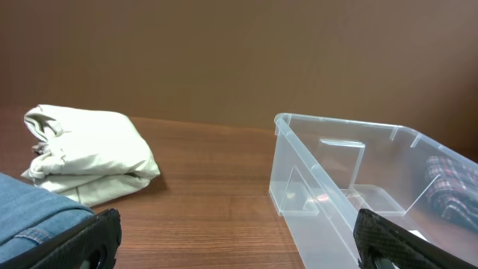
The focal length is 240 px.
1. How far to go forward till I'm level with the jeans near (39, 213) in centimeters?
approximately 11.0 cm
2. How far to the left or right of where the gripper is pointing is the white garment near (95, 164) in centimeters?
18.9 cm to the left
3. sideways move needed to align with the container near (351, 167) in centimeters?
20.3 cm to the right
4. Which way, and how far, should the hand shift sideways to be centered on the plaid garment near (452, 193) in centimeters?
30.7 cm to the right
5. If the end effector travels 50 cm straight along where it's pointed, does it stop short of the white garment near (95, 164)? Yes or no?
no
6. how far is the jeans off the gripper centerline, left or right in centimeters?
20.1 cm to the left
